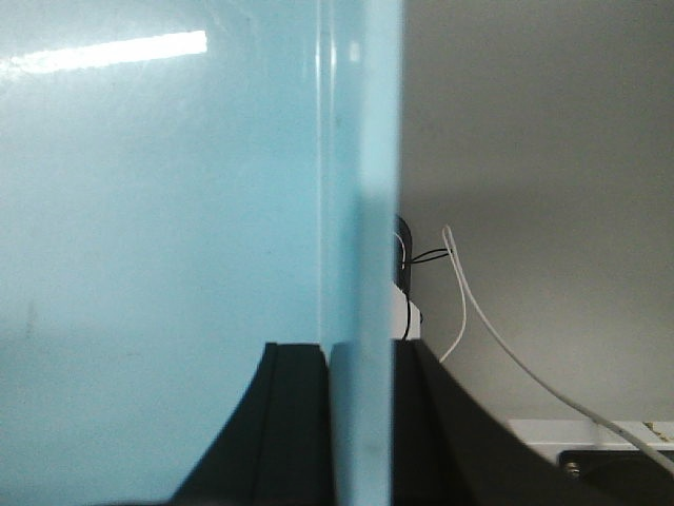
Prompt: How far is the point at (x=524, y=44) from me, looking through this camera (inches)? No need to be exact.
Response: 44

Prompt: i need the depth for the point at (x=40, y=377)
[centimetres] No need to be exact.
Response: 19

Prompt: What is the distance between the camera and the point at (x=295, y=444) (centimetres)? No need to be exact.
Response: 8

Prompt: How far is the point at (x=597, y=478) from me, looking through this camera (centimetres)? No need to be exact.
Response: 55

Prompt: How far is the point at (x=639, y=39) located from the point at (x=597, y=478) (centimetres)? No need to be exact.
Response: 97

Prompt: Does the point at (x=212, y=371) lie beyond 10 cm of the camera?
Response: Yes

